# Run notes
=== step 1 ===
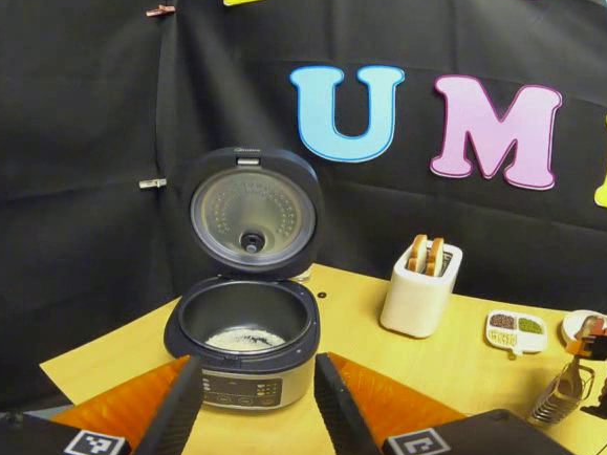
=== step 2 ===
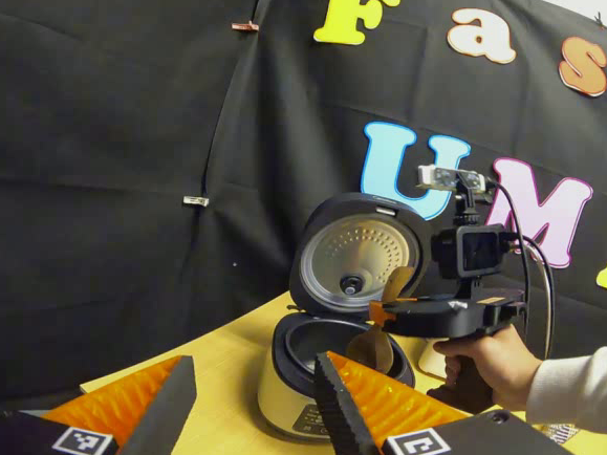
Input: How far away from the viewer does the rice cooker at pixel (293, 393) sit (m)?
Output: 0.391
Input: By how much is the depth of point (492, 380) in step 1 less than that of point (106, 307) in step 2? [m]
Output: 0.384
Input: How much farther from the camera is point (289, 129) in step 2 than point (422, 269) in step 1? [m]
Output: 0.395
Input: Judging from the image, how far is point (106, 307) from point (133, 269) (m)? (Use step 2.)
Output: 0.167
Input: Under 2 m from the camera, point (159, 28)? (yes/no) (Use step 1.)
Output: yes
